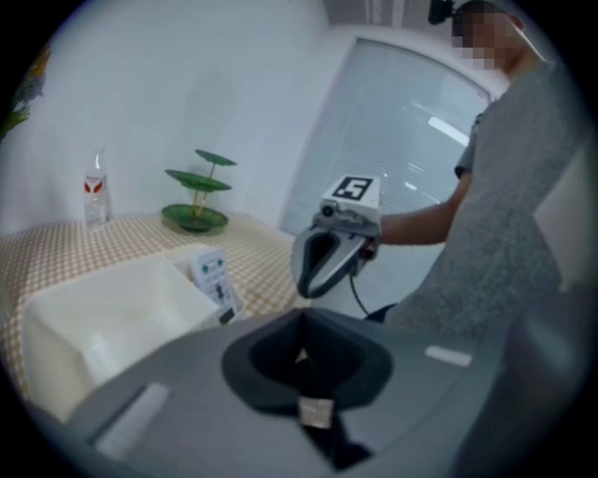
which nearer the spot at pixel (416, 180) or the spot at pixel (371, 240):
the spot at pixel (371, 240)
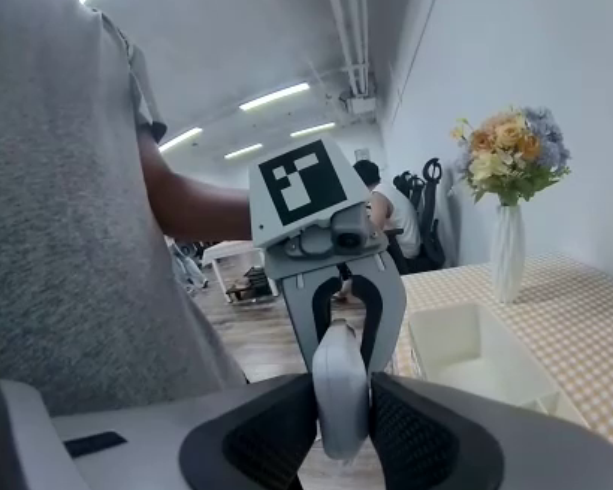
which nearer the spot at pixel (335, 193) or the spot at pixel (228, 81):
the spot at pixel (335, 193)
